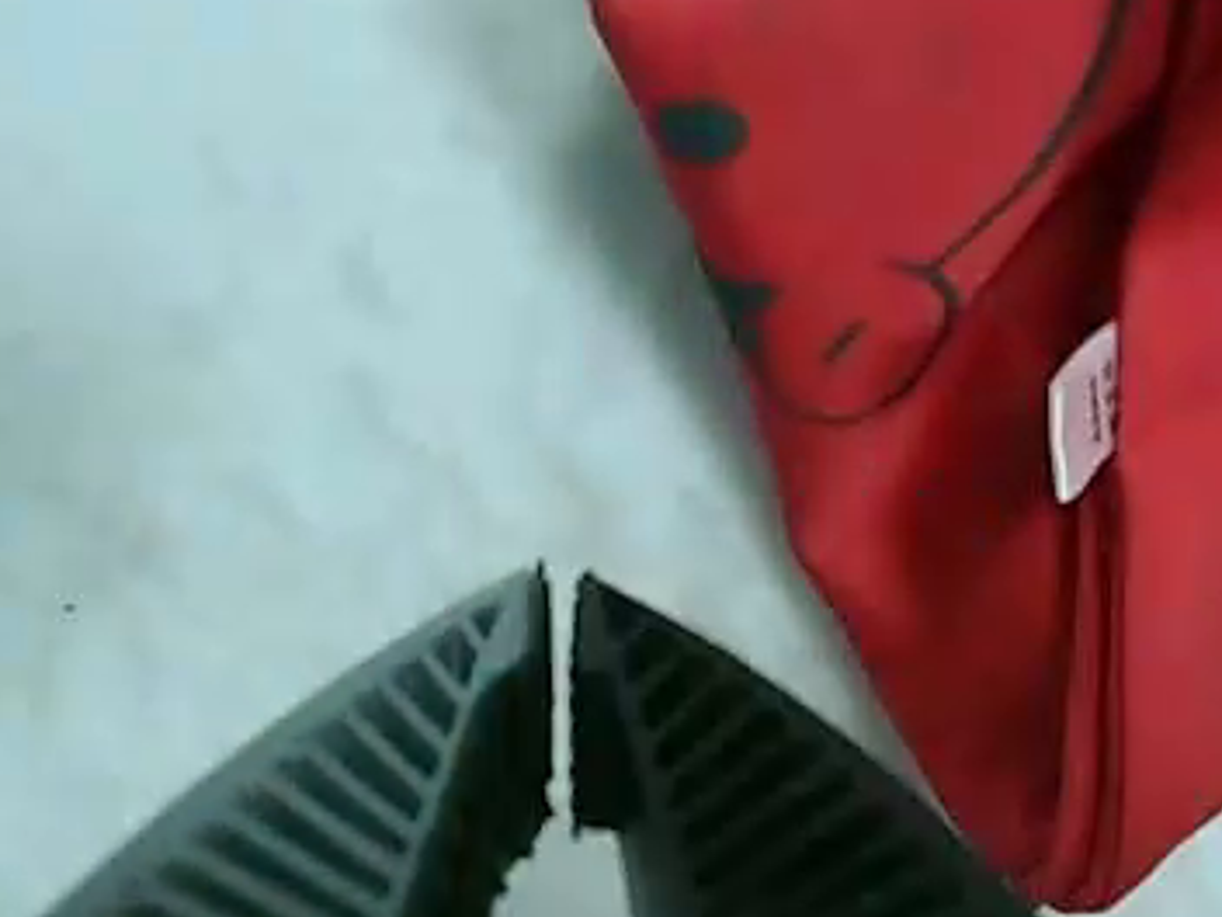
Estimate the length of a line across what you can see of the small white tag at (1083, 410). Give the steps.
True size ≈ 1.8 cm
Edge pixels: (1083, 342), (1083, 491)
Apparent size = 491 - 342 = 149 px
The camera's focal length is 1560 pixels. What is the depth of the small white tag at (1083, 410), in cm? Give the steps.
Distance from the camera = focal length * true size / apparent size = 1560 * 1.8 / 149 = 18.8 cm
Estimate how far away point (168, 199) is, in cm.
22.1
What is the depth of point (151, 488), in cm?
22.9
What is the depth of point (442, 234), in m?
0.219
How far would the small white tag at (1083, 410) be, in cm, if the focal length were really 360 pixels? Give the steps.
Distance from the camera = focal length * true size / apparent size = 360 * 1.8 / 149 = 4.3 cm
